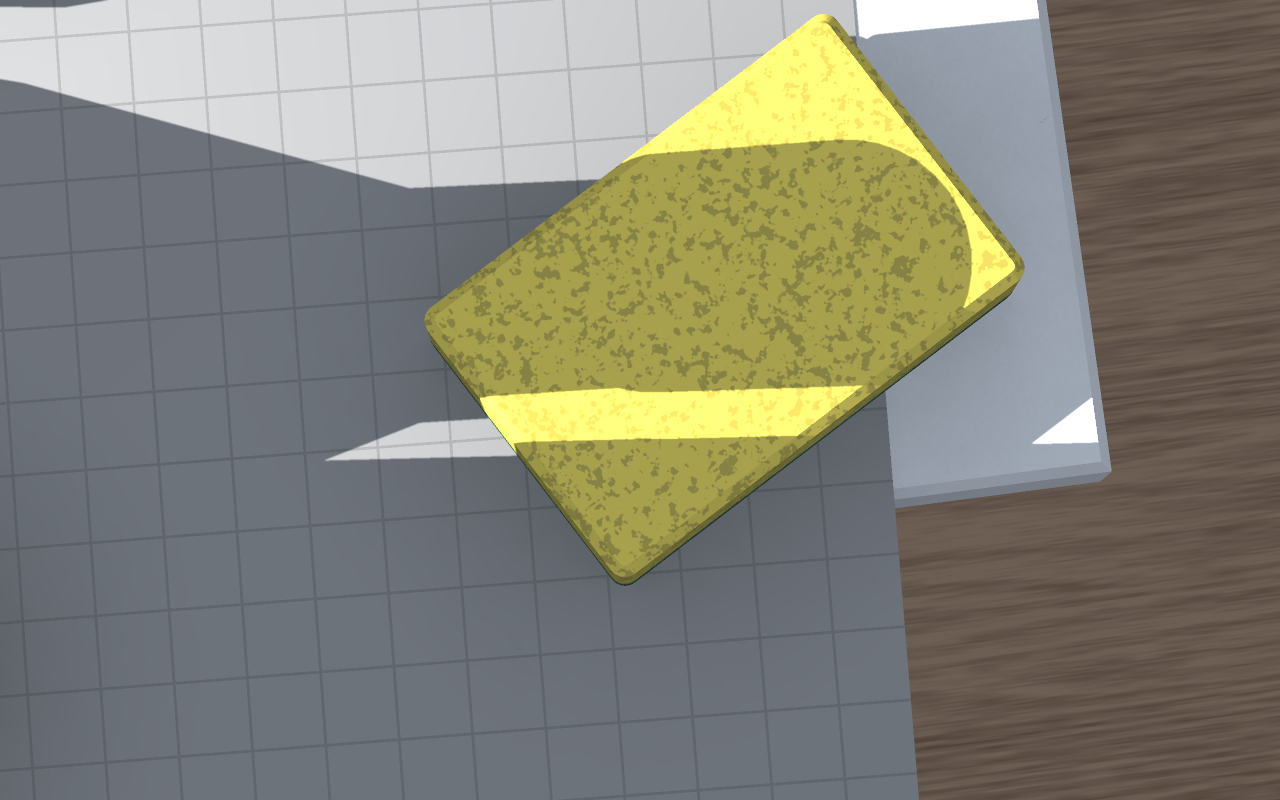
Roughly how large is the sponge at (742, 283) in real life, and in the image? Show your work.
Real span ≈ 9.7 cm
Edge pixels: (518, 455), (930, 141)
Apparent span = √((930 - 518)² + (455 - 141)²) = 518 px
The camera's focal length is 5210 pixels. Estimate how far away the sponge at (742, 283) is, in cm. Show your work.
Distance from the camera = focal length × real span / apparent span = 5210 × 9.7 / 518 = 97.6 cm
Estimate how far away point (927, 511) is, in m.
1.663
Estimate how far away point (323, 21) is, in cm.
101.1
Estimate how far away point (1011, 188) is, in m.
1.009
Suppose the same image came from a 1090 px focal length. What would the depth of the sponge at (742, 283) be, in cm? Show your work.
Distance from the camera = focal length × real span / apparent span = 1090 × 9.7 / 518 = 20.4 cm
